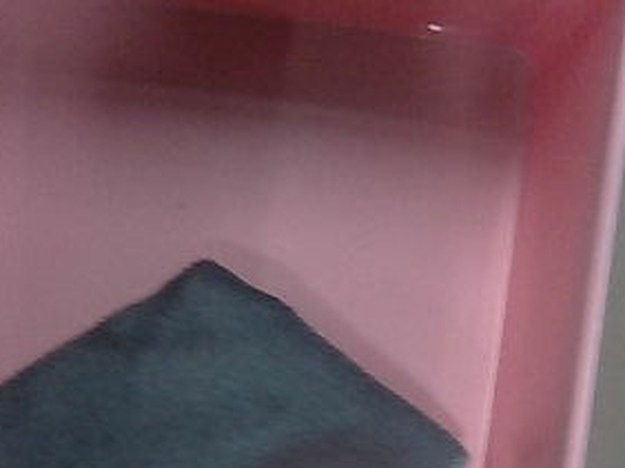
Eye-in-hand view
How far back from the lens is pixel 7,198? -> 39.7 cm.
Estimate the distance that separates pixel 114,72 and pixel 459,196. -> 13.9 cm.
How far back from the lens is pixel 145,58? -> 39.9 cm.
Estimate the distance between the camera and pixel 459,196. -> 39.5 cm.
